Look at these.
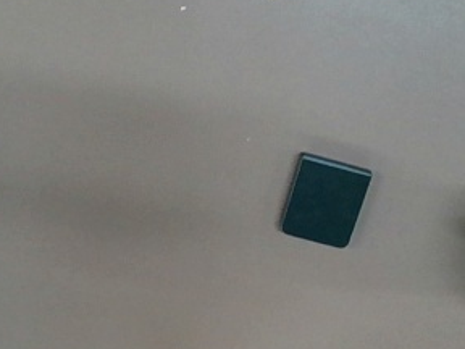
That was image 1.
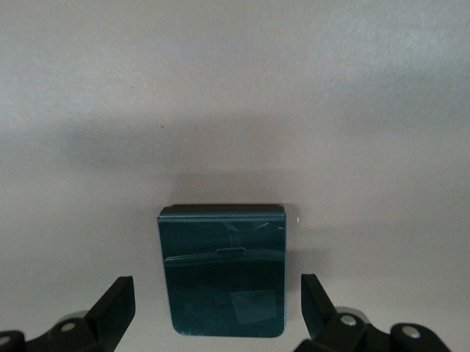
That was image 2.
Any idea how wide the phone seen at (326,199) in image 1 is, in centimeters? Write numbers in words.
Seven centimetres
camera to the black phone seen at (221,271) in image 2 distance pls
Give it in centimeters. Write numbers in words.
Sixteen centimetres
